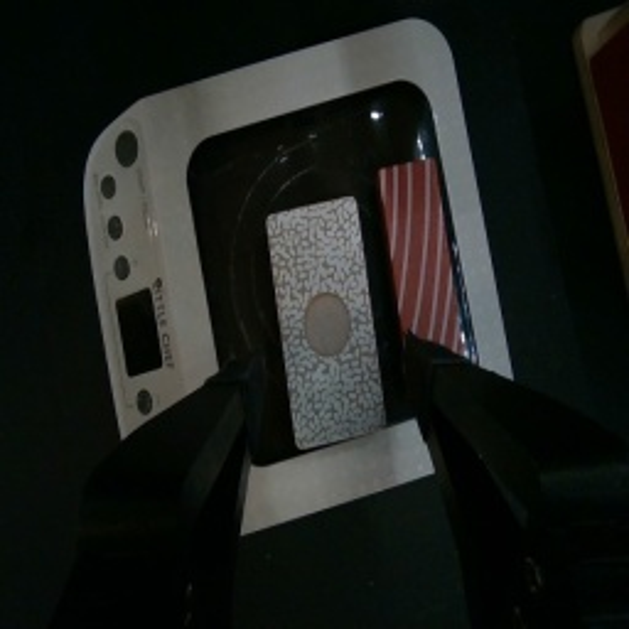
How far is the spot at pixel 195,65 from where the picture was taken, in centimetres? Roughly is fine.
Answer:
21
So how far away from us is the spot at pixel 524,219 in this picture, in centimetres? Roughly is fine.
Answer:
21
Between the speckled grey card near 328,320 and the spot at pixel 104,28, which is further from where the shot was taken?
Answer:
spot at pixel 104,28
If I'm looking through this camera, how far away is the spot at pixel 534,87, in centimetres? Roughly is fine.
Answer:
21
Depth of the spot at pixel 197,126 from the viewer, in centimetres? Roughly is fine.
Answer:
19
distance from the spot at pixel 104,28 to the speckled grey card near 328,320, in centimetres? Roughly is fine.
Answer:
17
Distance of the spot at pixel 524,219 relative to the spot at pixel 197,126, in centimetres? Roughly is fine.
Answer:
17
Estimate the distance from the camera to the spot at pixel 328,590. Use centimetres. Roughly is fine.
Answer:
20
